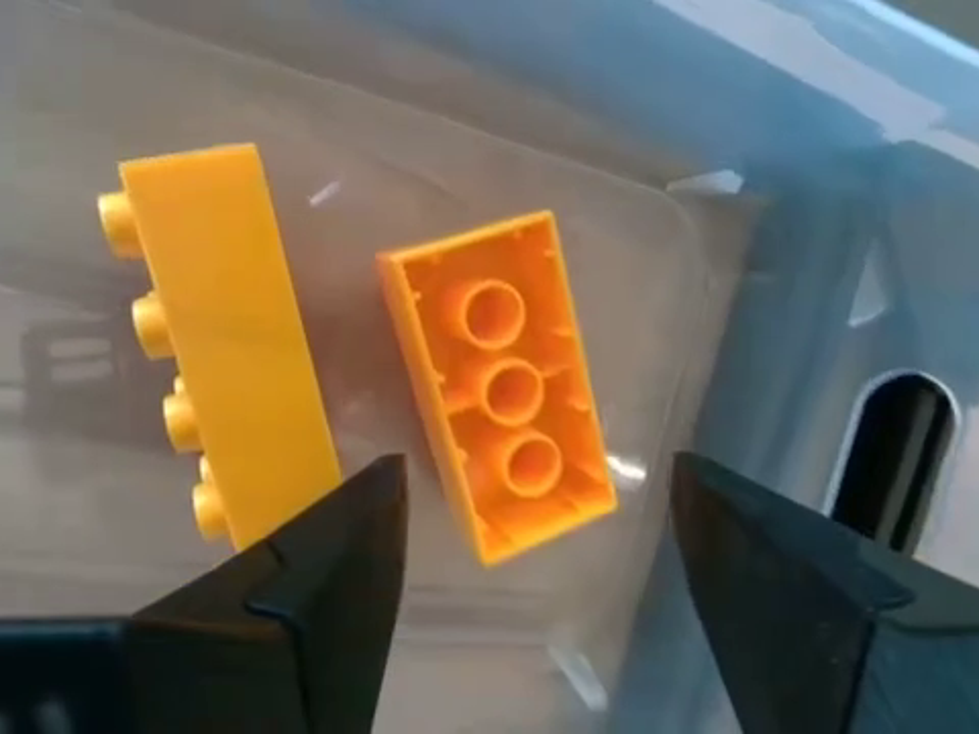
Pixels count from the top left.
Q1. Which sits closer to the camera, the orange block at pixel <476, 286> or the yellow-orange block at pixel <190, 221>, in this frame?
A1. The yellow-orange block

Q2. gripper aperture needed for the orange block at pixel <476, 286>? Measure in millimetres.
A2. About 34 mm

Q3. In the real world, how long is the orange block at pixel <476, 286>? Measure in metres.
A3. About 0.063 m

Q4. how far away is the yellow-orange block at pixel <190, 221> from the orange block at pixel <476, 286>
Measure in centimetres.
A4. About 4.9 cm

